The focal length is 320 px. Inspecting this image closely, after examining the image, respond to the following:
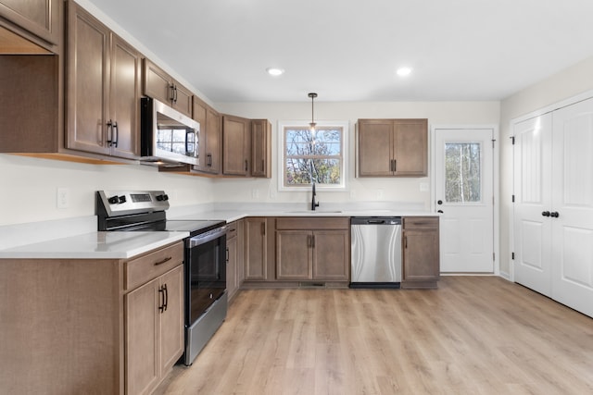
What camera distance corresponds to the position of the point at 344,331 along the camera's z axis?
267cm

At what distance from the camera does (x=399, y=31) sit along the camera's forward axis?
252 centimetres

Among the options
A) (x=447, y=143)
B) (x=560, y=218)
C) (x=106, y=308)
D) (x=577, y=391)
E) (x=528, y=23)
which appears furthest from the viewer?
(x=447, y=143)

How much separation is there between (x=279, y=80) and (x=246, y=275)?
229 cm

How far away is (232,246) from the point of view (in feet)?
11.1

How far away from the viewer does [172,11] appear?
2.26m

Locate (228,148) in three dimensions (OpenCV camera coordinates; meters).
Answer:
(-0.82, -0.59, 3.88)

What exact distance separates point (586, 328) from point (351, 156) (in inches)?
116

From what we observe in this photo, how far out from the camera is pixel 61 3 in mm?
1526

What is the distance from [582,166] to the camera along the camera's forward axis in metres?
3.04

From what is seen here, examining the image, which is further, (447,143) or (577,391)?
(447,143)

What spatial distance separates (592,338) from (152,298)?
327 centimetres

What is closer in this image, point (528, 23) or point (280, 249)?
point (528, 23)

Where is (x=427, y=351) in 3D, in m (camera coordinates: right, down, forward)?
(0.95, 1.12, 2.34)

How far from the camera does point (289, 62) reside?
314 cm

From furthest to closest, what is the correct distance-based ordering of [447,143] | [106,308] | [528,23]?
[447,143], [528,23], [106,308]

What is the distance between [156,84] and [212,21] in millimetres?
627

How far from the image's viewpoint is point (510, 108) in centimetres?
417

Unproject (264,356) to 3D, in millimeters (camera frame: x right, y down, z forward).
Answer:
(-225, 1123, 2268)

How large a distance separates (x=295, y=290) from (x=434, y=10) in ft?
9.97

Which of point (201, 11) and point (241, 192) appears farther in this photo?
point (241, 192)

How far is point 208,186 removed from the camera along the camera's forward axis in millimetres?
4312

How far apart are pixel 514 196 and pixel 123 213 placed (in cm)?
438
